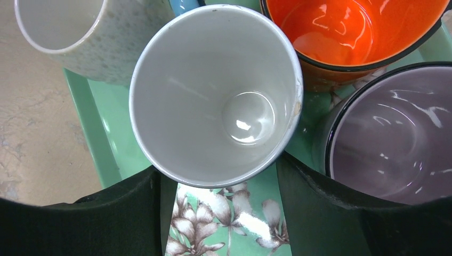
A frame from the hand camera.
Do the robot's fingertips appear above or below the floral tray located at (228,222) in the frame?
above

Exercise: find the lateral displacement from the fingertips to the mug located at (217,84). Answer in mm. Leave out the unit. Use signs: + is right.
-7

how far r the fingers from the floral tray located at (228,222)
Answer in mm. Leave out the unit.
89

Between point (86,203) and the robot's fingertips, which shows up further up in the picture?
the robot's fingertips

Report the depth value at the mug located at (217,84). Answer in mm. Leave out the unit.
148

